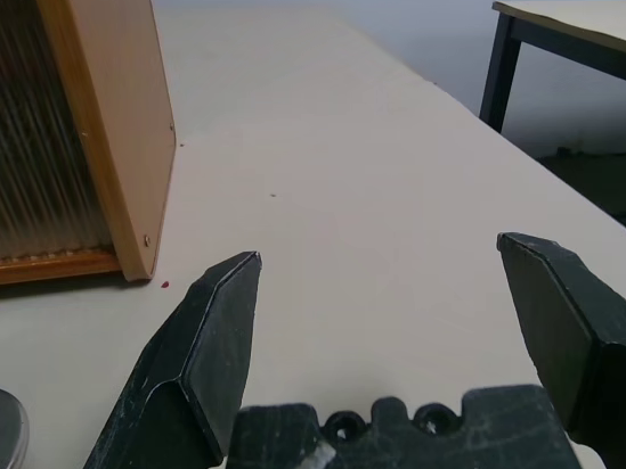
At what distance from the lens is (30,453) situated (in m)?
0.144

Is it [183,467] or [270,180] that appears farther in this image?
[270,180]

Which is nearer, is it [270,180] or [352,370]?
[352,370]

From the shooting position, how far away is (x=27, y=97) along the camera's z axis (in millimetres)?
159

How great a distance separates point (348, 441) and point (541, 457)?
2.4 centimetres

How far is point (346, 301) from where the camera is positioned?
190 millimetres

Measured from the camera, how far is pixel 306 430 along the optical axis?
6.3 cm

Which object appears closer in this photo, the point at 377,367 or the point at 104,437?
the point at 104,437

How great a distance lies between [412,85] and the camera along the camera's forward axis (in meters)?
0.429

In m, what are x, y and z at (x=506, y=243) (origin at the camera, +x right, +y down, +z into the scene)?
(0.045, 0.002, 0.102)

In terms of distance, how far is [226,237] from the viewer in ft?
0.755

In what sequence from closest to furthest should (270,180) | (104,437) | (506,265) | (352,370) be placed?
(104,437), (506,265), (352,370), (270,180)

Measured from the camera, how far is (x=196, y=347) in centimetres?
7.3

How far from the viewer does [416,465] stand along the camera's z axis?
57 mm

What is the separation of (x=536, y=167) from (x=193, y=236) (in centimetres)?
21.9

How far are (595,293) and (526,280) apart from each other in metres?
0.017

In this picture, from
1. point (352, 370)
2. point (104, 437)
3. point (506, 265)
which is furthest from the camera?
point (352, 370)

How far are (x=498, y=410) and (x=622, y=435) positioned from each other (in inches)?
0.88

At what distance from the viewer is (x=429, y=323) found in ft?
0.584

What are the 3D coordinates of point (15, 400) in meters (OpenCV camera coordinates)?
(-0.088, 0.049, 0.136)

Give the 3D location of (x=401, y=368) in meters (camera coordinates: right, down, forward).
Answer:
(0.032, 0.047, 0.160)

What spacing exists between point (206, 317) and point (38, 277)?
0.509ft

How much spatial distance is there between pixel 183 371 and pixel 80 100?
12.9 centimetres
